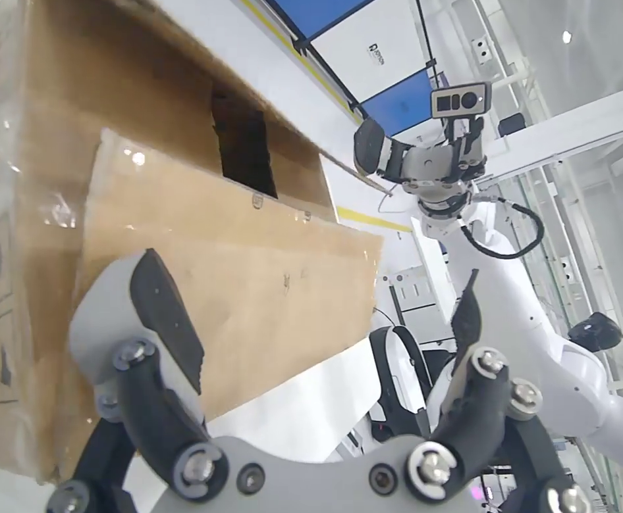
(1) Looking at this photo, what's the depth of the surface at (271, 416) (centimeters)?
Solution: 43.3 cm
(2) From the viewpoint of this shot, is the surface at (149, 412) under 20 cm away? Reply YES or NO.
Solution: YES
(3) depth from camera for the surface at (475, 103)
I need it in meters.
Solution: 0.349 m
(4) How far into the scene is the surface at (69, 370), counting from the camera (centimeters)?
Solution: 11.3 cm
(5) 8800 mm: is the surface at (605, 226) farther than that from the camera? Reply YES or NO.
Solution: NO
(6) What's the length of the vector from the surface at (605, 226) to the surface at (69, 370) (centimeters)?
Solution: 749.0 cm
